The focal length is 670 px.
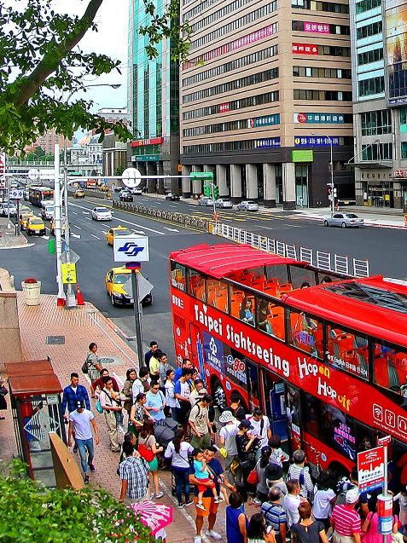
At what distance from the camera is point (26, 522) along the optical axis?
4.85 metres

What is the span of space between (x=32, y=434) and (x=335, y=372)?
5.24 meters

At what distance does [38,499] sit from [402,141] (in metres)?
68.6

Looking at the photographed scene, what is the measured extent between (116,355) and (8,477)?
13797 mm

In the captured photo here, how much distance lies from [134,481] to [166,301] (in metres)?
18.6

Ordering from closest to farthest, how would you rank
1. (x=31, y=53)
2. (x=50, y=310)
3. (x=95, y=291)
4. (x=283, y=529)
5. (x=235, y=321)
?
(x=31, y=53) → (x=283, y=529) → (x=235, y=321) → (x=50, y=310) → (x=95, y=291)

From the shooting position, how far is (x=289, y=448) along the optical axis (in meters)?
12.4

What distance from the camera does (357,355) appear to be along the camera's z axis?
1000 centimetres

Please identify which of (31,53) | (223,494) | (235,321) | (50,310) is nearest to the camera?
(31,53)

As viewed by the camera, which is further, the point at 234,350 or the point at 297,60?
the point at 297,60

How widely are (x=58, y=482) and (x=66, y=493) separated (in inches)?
177

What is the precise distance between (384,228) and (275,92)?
28181 millimetres

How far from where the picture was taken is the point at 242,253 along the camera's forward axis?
16.8 metres

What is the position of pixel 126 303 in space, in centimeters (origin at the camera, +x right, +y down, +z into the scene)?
(-307, 123, 2747)

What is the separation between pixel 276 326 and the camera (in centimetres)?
1235

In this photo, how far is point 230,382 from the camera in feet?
47.7

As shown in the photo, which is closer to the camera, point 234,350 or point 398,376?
point 398,376

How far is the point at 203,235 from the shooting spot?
49056 mm

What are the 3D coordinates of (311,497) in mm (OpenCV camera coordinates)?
(1400, 2879, 8839)

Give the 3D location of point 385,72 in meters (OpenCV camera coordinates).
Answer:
(19.06, -20.93, 68.15)

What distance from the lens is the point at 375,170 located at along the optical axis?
7442 cm

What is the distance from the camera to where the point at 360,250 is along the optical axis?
3934 cm

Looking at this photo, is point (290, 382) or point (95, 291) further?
point (95, 291)
